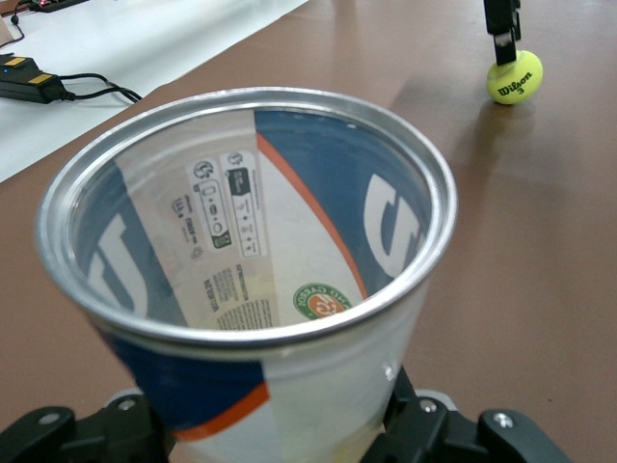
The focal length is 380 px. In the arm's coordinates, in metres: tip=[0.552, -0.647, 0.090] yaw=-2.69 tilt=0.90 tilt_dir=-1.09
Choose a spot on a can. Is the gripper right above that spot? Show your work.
Can: pixel (251, 260)
Going straight down, the gripper lands at: (300, 442)
Offset right in the picture ≈ -0.014 m
Offset up in the picture ≈ 0.037 m
Picture right, in the arm's axes = (cos(yaw), sin(yaw)) = (cos(-2.69), sin(-2.69)) = (-0.900, -0.436)
Picture up, in the arm's axes = (-sin(yaw), cos(yaw)) = (0.436, -0.900)
Move = offset right * picture right + offset up * picture up = -0.014 * (-0.900, -0.436) + 0.037 * (0.436, -0.900) = (0.029, -0.027) m
New position = tip + move = (0.552, -0.647) + (0.029, -0.027) = (0.581, -0.674) m
Length of the move = sqrt(0.029^2 + (-0.027)^2) = 0.040 m
Lined up (within 0.02 m)? 0.040 >= 0.02, so no
